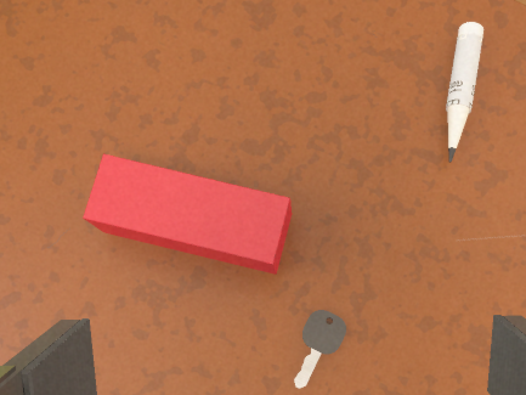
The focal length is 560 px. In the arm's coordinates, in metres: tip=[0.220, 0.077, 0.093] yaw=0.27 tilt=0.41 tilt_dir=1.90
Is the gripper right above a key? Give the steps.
Key: pixel (320, 340)
Going straight down, the gripper lands at: (300, 363)
Gap right in the image: about 0.011 m
Gap up in the image: about 0.014 m
Image right, in the arm's axes = (cos(yaw), sin(yaw)) = (cos(0.27), sin(0.27)) = (0.964, 0.267)
Image up, in the arm's axes = (-sin(yaw), cos(yaw)) = (-0.267, 0.964)
Move = gap right * image right + gap up * image up = 0.011 * (0.964, 0.267) + 0.014 * (-0.267, 0.964) = (0.007, 0.016) m
Goal = tip + move = (0.220, 0.077) + (0.007, 0.016) = (0.227, 0.093) m
Length of the move = sqrt(0.007^2 + 0.016^2) = 0.017 m
Lined up (within 0.02 m)? 0.017 < 0.02, so yes
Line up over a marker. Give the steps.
Marker: pixel (463, 80)
Going straight down, the gripper lands at: (300, 363)
Gap right in the image: about 0.098 m
Gap up in the image: about 0.165 m
Image right, in the arm's axes = (cos(yaw), sin(yaw)) = (cos(0.27), sin(0.27)) = (0.964, 0.267)
Image up, in the arm's axes = (-sin(yaw), cos(yaw)) = (-0.267, 0.964)
Move = gap right * image right + gap up * image up = 0.098 * (0.964, 0.267) + 0.165 * (-0.267, 0.964) = (0.050, 0.185) m
Goal = tip + move = (0.220, 0.077) + (0.050, 0.185) = (0.270, 0.262) m
Length of the move = sqrt(0.050^2 + 0.185^2) = 0.192 m
Already lined up (within 0.02 m)? 0.192 >= 0.02, so no
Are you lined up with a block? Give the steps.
Block: pixel (190, 213)
Going straight down, the gripper lands at: (300, 363)
Gap right in the image: about -0.059 m
Gap up in the image: about 0.081 m
Image right, in the arm's axes = (cos(yaw), sin(yaw)) = (cos(0.27), sin(0.27)) = (0.964, 0.267)
Image up, in the arm's axes = (-sin(yaw), cos(yaw)) = (-0.267, 0.964)
Move = gap right * image right + gap up * image up = -0.059 * (0.964, 0.267) + 0.081 * (-0.267, 0.964) = (-0.079, 0.062) m
Goal = tip + move = (0.220, 0.077) + (-0.079, 0.062) = (0.141, 0.139) m
Length of the move = sqrt((-0.079)^2 + 0.062^2) = 0.100 m
Lined up (within 0.02 m)? 0.100 >= 0.02, so no
